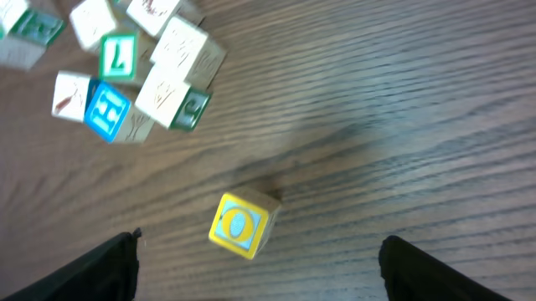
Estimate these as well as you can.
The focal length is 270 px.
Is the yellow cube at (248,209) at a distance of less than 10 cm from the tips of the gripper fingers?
yes

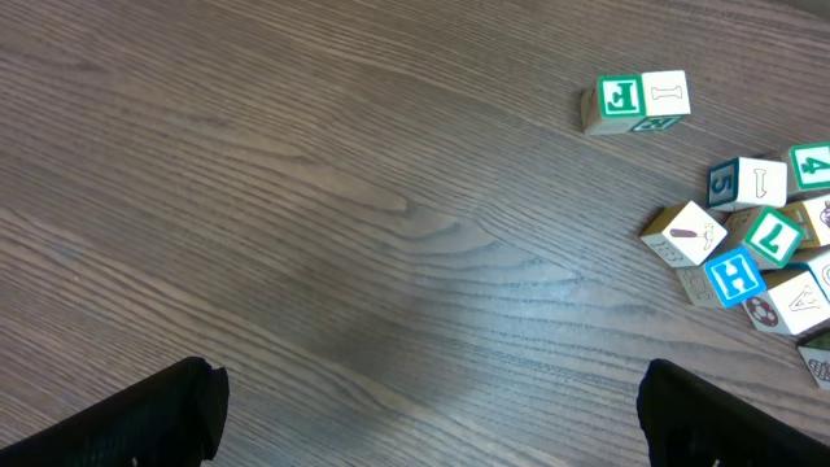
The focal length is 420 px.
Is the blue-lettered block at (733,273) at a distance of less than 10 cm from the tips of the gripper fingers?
no

